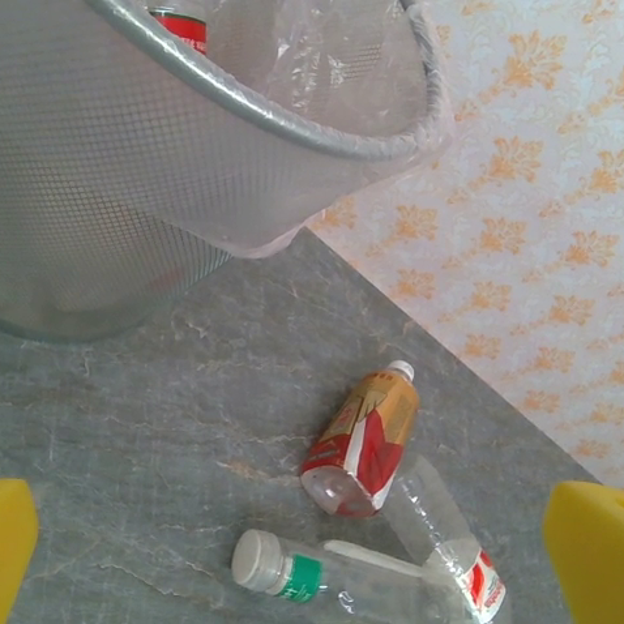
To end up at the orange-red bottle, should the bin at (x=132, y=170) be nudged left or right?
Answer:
right
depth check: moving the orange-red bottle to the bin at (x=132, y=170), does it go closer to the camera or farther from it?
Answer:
closer
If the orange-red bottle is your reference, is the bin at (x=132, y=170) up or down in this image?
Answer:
up
